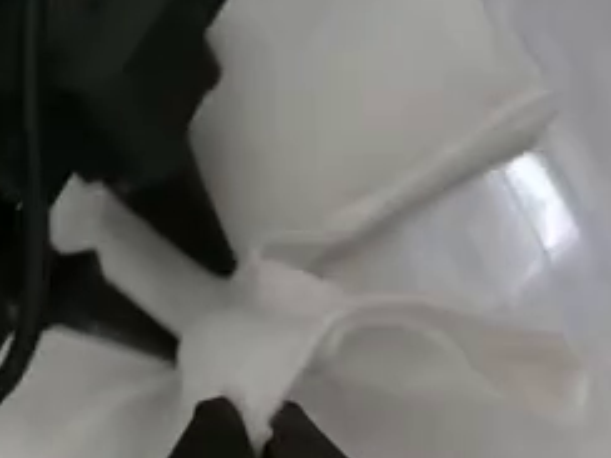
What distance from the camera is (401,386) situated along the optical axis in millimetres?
292

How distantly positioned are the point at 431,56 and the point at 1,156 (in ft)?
0.585

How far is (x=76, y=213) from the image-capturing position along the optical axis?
32.3 cm

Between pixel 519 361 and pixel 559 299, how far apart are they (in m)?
0.028

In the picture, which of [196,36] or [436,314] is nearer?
[196,36]

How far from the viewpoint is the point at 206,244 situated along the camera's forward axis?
0.284 m

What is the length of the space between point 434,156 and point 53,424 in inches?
6.91

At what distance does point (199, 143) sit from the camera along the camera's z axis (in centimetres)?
32.7

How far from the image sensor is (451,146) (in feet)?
1.037

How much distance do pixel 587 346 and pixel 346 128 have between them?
0.117 m

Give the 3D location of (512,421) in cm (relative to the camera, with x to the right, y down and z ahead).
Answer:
(7.2, 6.9, 29.6)

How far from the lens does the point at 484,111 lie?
0.317m

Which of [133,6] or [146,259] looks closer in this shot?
[133,6]

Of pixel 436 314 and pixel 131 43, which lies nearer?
pixel 131 43

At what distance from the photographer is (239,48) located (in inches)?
13.01

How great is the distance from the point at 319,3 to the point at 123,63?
15.3 centimetres

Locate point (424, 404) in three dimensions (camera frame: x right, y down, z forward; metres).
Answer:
(0.041, 0.062, 0.292)

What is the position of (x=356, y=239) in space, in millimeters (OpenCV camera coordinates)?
(18, 4, 313)

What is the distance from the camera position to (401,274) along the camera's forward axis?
0.313 m

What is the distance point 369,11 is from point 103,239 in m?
0.136

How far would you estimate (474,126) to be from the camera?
317 mm
